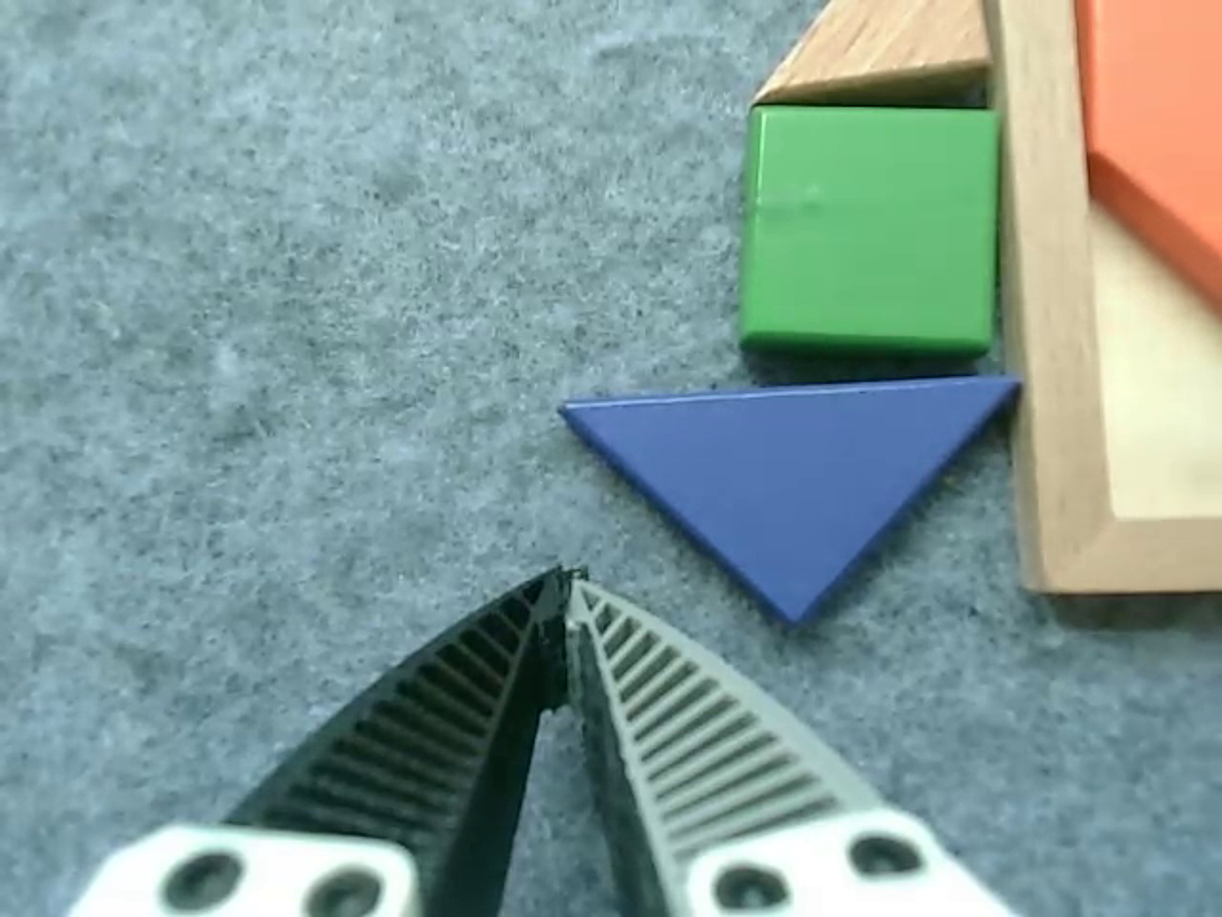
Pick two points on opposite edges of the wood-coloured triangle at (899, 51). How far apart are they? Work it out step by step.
Actual size ≈ 2.6 cm
Edge pixels: (793, 51), (988, 51)
Apparent size = 988 - 793 = 195 px
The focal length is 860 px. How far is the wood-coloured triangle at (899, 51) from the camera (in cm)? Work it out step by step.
Distance from the camera = focal length × actual size / apparent size = 860 × 2.6 / 195 = 11.5 cm
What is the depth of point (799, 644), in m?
0.124
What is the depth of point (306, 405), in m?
0.132
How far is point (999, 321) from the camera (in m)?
0.122
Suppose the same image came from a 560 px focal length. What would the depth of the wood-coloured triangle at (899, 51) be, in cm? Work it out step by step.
Distance from the camera = focal length × actual size / apparent size = 560 × 2.6 / 195 = 7.5 cm
